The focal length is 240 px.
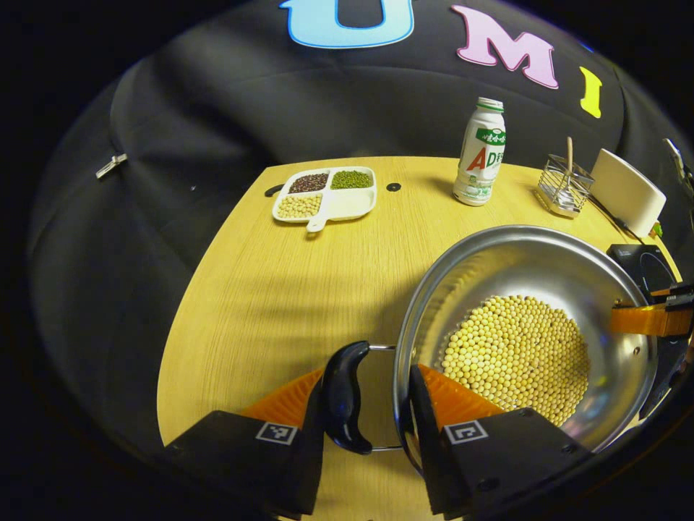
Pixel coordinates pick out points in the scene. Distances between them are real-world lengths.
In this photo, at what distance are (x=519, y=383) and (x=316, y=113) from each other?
0.635 meters

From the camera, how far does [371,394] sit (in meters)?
0.161

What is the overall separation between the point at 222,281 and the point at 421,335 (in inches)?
9.49

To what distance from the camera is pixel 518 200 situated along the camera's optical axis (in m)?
0.334

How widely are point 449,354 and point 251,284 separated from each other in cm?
22.7

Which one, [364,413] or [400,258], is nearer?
[364,413]

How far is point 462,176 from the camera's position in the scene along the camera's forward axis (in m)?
0.308

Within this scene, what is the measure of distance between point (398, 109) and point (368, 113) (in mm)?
75

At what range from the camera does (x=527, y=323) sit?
172mm

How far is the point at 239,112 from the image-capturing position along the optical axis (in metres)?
0.393

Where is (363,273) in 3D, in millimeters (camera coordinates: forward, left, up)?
(255, -18, -16)

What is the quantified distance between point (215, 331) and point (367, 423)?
18.5 cm

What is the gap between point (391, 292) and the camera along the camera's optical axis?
0.763ft

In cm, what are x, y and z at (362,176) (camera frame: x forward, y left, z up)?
(38.4, -2.5, 16.7)

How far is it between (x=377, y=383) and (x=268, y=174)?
0.501 m

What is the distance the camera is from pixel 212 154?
1.523 feet

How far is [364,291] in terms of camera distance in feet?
0.776

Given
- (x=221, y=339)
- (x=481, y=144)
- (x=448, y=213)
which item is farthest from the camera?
(x=448, y=213)

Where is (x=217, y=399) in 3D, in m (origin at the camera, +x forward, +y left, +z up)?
(0.159, 0.129, -0.148)

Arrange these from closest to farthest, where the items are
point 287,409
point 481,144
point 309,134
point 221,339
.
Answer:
point 287,409 → point 221,339 → point 481,144 → point 309,134

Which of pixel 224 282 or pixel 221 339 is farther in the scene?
pixel 224 282

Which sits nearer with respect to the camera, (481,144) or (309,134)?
(481,144)

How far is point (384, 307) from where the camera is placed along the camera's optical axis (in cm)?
22.1
